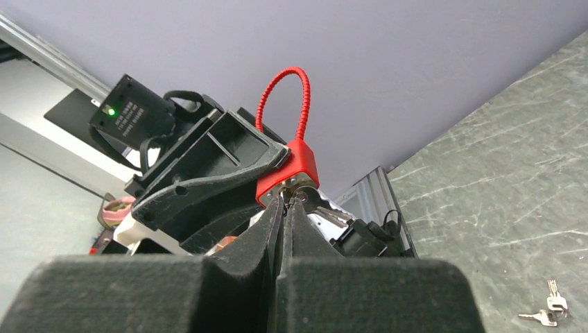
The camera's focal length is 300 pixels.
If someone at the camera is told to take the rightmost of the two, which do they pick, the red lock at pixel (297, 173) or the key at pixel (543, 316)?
the key

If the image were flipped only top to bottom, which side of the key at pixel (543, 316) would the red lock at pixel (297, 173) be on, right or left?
left

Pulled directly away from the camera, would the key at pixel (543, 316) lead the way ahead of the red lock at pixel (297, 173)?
yes

